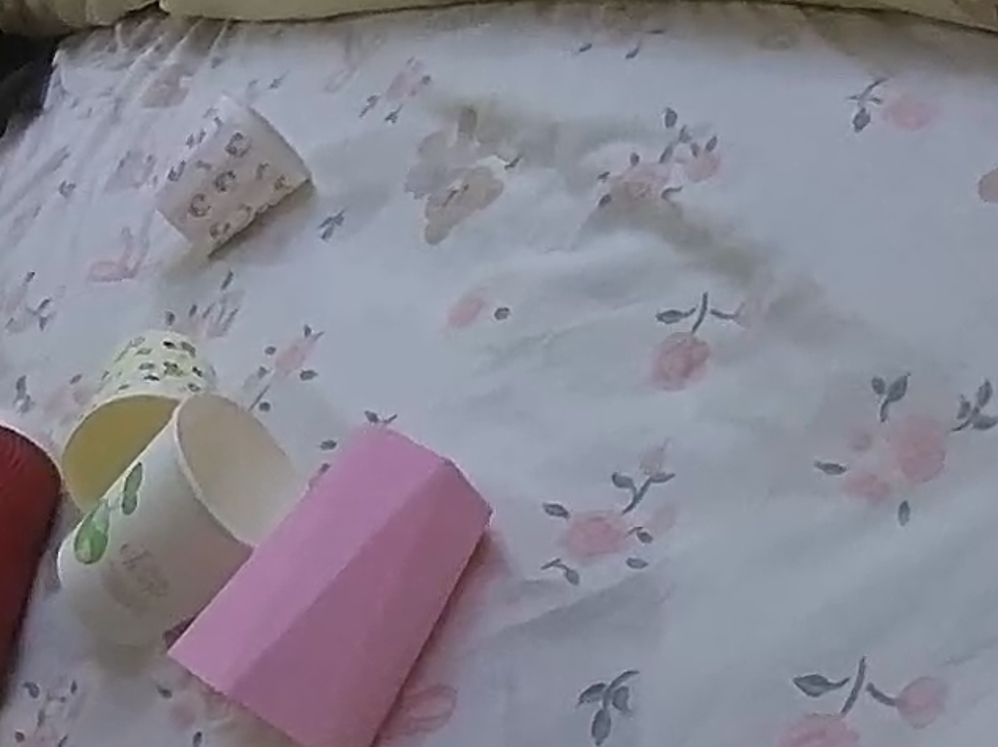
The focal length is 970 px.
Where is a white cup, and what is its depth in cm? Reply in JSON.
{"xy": [208, 488], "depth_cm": 30.6}
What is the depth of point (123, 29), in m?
0.805
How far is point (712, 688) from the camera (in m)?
0.255
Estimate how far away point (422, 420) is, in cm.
35.9
